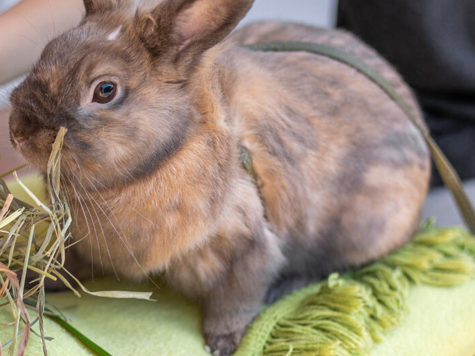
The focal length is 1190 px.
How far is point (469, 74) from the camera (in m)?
0.927
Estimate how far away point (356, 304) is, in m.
0.765
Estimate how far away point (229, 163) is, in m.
0.731
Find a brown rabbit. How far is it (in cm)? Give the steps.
Position in the image: (195, 133)
Endpoints: (46, 45), (396, 247)
Size in the image = √((396 − 46)² + (247 − 45)²) = 404 px
Physical size ≈ 25.0 cm
Depth = focal length × physical size ÷ size in the image = 1190 × 25.0 ÷ 404 = 73.6 cm
